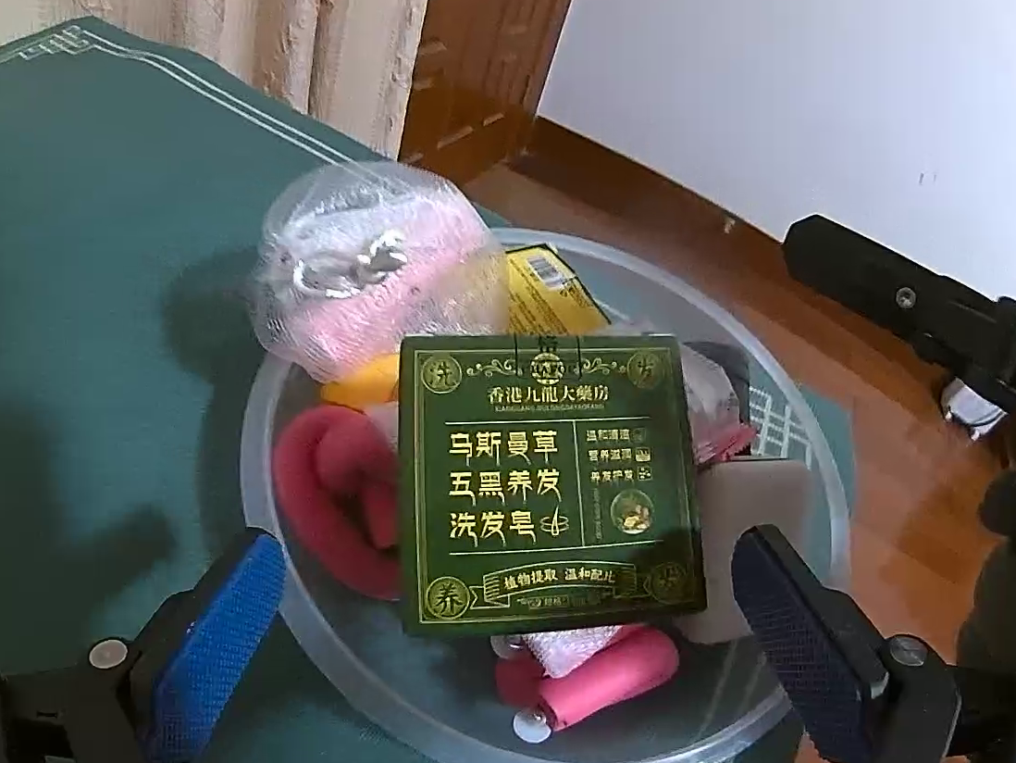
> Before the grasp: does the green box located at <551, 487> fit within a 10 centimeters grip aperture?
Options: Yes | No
Yes
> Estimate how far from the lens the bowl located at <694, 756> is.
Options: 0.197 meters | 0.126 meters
0.126 meters
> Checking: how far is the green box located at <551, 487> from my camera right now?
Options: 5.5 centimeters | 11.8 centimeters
11.8 centimeters
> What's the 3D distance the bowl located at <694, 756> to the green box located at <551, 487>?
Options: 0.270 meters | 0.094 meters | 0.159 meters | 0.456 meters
0.094 meters
